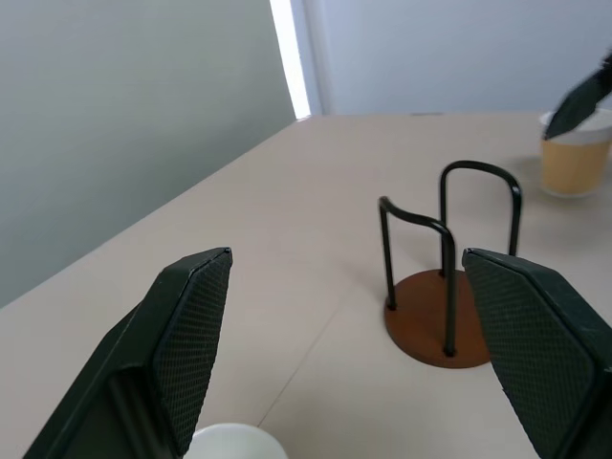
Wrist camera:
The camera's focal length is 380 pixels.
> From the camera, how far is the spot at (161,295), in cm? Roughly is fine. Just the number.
7
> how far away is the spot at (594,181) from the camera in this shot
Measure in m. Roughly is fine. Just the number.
0.38
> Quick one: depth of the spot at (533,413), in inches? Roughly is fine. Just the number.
3
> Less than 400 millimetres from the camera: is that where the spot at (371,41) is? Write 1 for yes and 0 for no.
0
